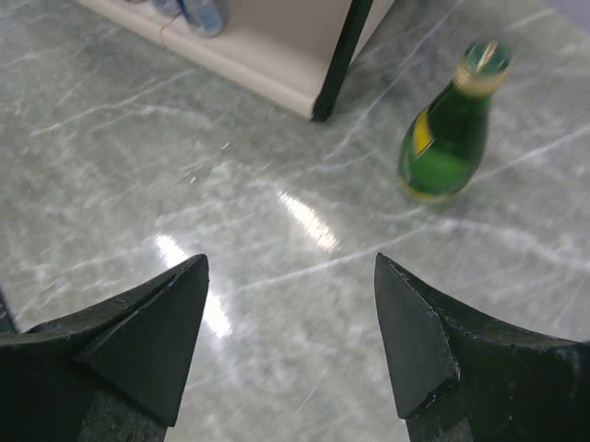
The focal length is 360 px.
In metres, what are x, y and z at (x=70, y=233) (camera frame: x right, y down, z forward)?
(-0.273, 0.017, 0.425)

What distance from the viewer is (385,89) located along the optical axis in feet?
1.37

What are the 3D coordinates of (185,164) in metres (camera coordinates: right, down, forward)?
(-0.137, -0.065, 0.428)

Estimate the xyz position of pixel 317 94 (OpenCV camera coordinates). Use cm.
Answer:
(1.7, -13.7, 39.7)

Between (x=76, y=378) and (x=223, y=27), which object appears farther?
(x=223, y=27)

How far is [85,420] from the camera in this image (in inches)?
2.77

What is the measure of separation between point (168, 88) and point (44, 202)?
0.680 feet

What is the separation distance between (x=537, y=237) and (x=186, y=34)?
1.507 feet

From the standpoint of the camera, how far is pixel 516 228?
0.35m

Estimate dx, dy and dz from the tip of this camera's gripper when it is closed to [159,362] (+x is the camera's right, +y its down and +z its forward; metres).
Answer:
(-0.034, 0.021, -0.049)

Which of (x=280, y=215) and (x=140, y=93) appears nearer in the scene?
(x=280, y=215)

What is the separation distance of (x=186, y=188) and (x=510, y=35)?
0.41 meters

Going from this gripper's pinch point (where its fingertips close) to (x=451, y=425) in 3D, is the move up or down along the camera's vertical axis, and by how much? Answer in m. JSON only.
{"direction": "down", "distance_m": 0.024}

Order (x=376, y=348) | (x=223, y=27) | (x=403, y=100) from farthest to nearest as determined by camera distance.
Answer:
(x=223, y=27)
(x=403, y=100)
(x=376, y=348)

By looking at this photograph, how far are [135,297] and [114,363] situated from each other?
0.073 ft

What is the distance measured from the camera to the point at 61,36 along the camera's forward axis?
0.52 m

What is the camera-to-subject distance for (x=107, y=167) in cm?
44.3

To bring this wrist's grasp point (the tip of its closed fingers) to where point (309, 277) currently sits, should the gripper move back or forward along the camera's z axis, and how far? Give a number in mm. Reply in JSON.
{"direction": "forward", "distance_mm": 221}

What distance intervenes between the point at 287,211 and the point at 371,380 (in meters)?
0.19

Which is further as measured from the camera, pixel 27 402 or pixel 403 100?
pixel 403 100

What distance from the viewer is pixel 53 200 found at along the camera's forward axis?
1.447 ft

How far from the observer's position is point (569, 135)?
37.3 centimetres

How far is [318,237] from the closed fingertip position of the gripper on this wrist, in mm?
233

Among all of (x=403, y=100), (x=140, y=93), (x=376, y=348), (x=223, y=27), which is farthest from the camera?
(x=140, y=93)

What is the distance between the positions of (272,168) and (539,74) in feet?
1.03

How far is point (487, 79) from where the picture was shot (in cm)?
20.5

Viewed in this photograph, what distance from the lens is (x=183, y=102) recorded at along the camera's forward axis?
1.486 ft
